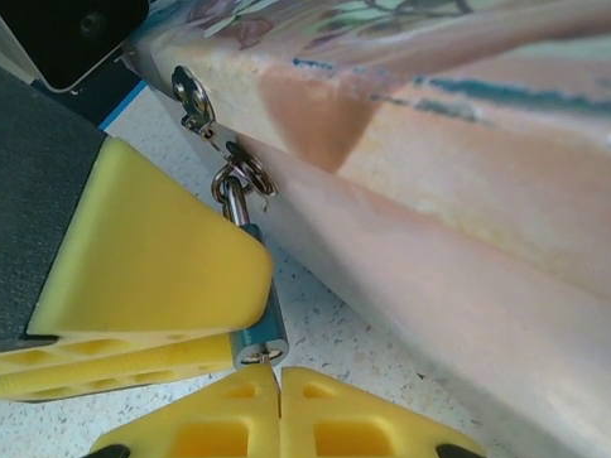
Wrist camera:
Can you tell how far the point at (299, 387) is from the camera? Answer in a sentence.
The camera is 82mm from the point at (299, 387).
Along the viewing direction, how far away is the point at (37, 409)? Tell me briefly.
Maybe 291mm.
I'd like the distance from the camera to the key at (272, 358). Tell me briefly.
Approximately 97mm.
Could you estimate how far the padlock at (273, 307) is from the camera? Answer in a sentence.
It's 102mm away.
